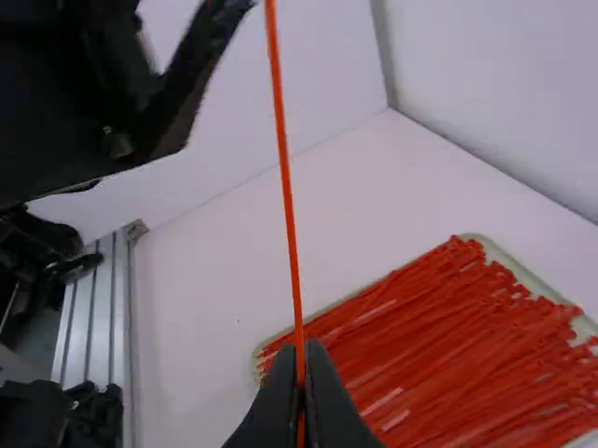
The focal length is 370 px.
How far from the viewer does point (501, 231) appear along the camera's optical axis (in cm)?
53.0

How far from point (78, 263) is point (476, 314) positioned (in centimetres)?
70.1

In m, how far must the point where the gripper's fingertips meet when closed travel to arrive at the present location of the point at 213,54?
0.09

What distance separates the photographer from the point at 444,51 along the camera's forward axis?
641 millimetres

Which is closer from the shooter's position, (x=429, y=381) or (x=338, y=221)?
(x=429, y=381)

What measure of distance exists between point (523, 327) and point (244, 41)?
63.6cm

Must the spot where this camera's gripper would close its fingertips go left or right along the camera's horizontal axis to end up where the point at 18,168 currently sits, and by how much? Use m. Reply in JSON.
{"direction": "left", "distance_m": 0.081}

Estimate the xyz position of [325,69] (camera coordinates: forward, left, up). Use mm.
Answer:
(761, -53, 331)

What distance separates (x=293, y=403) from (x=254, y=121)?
2.458 ft

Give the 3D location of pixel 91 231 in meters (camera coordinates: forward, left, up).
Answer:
(0.759, 0.436, -0.006)

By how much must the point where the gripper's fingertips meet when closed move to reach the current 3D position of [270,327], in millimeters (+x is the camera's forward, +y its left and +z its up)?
(438, 44, -109)

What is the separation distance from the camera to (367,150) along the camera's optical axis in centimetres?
77.5

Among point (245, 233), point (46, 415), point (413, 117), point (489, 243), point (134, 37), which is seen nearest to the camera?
point (134, 37)

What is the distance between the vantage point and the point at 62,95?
12.1 cm

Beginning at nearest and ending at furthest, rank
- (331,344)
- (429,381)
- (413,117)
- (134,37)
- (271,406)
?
1. (271,406)
2. (134,37)
3. (429,381)
4. (331,344)
5. (413,117)

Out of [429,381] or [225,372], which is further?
[225,372]

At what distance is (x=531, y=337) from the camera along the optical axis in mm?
404

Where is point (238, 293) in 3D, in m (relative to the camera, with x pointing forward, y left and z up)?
(0.598, 0.100, -0.106)

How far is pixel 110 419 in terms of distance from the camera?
0.45m

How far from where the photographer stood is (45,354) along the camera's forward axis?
1626mm

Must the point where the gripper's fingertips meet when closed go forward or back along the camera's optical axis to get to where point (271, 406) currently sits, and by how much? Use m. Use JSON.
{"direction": "back", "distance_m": 0.032}

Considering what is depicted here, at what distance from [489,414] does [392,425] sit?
9.7 centimetres

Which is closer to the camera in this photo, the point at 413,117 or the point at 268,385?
the point at 268,385

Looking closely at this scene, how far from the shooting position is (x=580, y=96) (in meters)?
0.45

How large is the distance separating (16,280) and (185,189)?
5.788 feet

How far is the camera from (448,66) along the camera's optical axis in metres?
0.65

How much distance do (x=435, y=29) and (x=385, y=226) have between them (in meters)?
0.36
